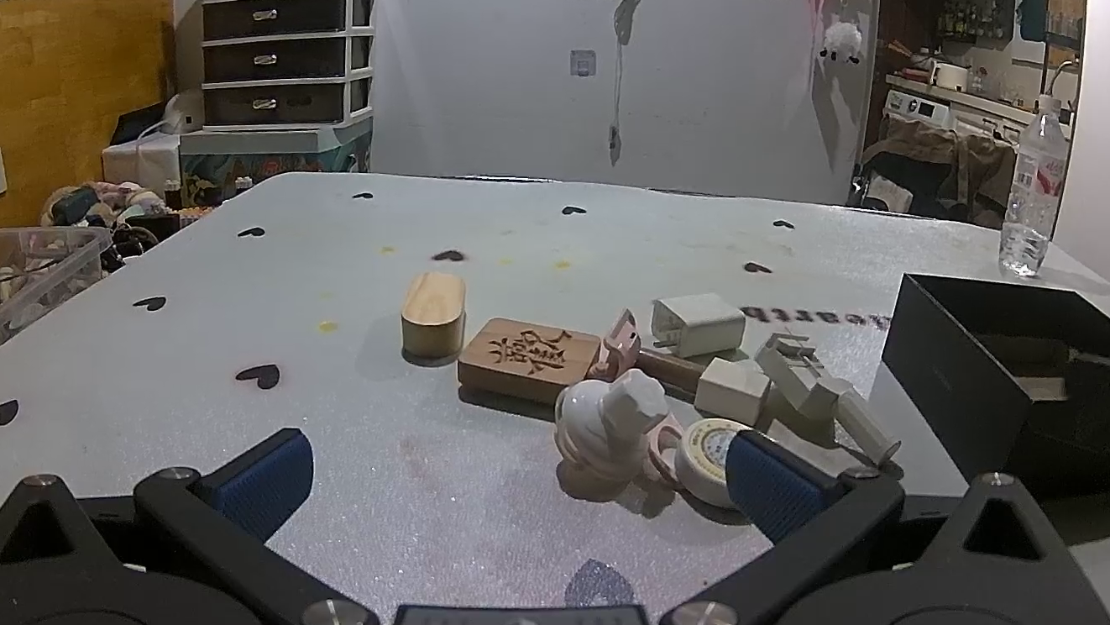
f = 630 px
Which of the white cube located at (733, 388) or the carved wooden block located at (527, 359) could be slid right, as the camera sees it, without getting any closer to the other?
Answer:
the white cube
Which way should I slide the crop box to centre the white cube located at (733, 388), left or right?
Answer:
right
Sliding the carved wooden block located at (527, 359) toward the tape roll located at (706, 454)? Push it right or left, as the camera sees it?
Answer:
right
